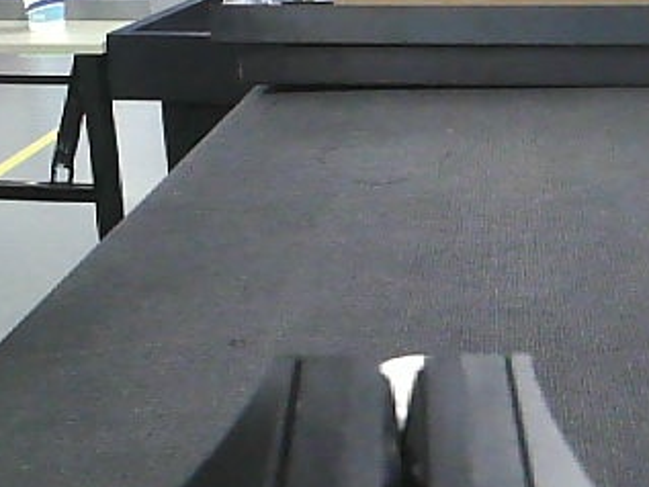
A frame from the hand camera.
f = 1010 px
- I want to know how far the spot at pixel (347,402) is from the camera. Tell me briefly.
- Roughly 9.7 cm.
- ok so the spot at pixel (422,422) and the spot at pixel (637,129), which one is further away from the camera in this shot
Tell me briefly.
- Probably the spot at pixel (637,129).
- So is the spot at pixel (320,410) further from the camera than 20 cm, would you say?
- Nope.
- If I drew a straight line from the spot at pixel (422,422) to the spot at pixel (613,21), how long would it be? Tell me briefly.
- About 85.7 cm apart.
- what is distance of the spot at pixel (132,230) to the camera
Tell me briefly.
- Its depth is about 66.2 cm.
